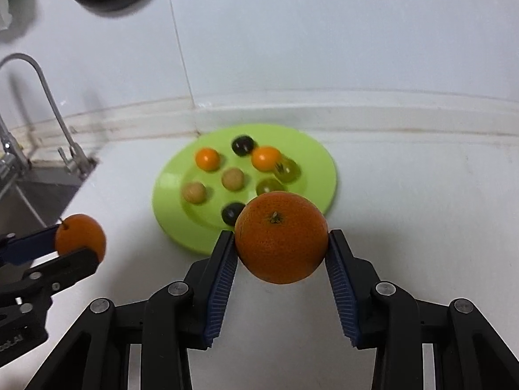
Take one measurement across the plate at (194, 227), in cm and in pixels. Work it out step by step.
Actual size ≈ 21.8 cm
Edge pixels: (154, 213), (327, 150)
Size in the image = √((327 − 154)² + (213 − 150)²) = 184 px
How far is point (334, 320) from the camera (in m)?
0.196
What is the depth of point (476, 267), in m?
0.207
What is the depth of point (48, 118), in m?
0.452
